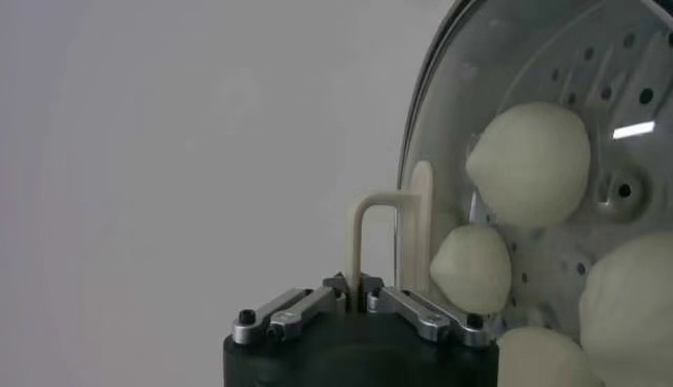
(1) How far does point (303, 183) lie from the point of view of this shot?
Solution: about 19.7in
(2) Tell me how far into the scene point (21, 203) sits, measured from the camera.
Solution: about 18.0in
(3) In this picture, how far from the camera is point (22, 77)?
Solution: about 18.0in
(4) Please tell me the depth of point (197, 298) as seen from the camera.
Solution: about 19.4in
